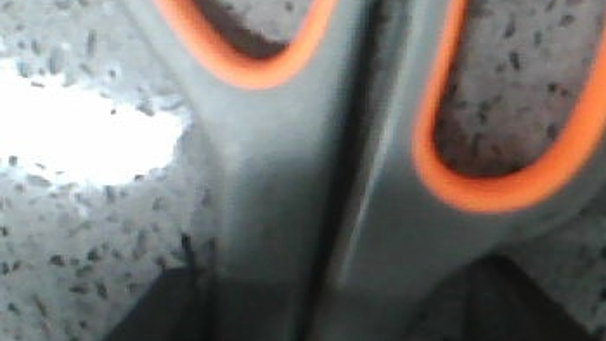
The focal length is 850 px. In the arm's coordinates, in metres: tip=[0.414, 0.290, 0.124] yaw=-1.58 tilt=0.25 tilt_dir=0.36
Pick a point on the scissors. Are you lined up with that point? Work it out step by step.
Scissors: at (283, 167)
Going straight down, the gripper lands at: (343, 324)
Error right in the picture ≈ -0.007 m
Error up in the picture ≈ 0.023 m
Picture right, in the arm's axes = (cos(yaw), sin(yaw)) = (cos(-1.58), sin(-1.58)) = (-0.009, -1.000)
Picture up, in the arm's axes = (-sin(yaw), cos(yaw)) = (1.000, -0.009)
Move = error right × picture right + error up × picture up = -0.007 × (-0.009, -1.000) + 0.023 × (1.000, -0.009) = (0.023, 0.007) m
New position = tip + move = (0.414, 0.290) + (0.023, 0.007) = (0.437, 0.297) m
Length of the move = √(0.023² + 0.007²) = 0.024 m
Lined up (within 0.02 m)? 0.024 ≥ 0.02, so no
